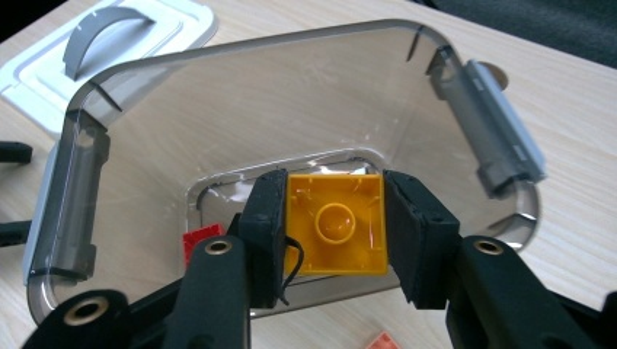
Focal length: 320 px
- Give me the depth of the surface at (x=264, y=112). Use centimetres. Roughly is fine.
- 26 cm
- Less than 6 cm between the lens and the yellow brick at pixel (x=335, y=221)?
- Nope
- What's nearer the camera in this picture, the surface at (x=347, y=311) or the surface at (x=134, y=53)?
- The surface at (x=347, y=311)
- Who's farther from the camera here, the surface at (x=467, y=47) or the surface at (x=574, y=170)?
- The surface at (x=467, y=47)
